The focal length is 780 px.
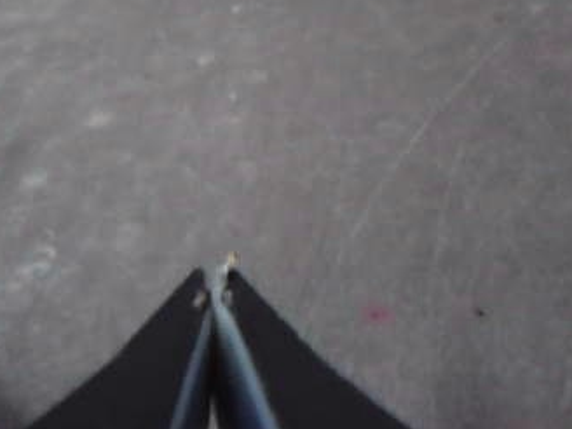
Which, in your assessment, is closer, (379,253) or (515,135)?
(379,253)

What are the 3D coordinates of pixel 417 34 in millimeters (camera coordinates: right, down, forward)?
(81, -112, 487)

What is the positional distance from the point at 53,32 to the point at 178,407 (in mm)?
567

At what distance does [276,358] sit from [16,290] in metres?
0.281

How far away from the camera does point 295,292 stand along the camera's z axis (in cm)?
32.2

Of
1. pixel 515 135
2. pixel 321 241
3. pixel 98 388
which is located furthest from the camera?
pixel 515 135

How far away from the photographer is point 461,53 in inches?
18.02

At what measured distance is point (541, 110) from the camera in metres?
0.395

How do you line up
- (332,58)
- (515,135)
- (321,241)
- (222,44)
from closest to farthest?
(321,241)
(515,135)
(332,58)
(222,44)

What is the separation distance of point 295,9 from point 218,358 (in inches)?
18.37

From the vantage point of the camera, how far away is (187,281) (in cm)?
12.1

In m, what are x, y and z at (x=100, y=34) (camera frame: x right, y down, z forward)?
(-0.142, -0.138, 0.583)

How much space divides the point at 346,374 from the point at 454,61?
0.229 metres

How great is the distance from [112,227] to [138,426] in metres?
0.305

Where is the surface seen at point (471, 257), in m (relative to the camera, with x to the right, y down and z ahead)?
(0.073, 0.016, 0.321)

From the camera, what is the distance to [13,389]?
304 mm

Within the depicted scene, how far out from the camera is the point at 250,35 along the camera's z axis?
1.740 ft

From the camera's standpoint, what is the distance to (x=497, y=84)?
0.422 m

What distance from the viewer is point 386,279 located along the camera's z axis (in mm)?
319

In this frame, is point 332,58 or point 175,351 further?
point 332,58

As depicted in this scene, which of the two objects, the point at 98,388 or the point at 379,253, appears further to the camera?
the point at 379,253

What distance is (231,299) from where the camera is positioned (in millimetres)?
118

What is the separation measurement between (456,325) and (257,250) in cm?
9.3
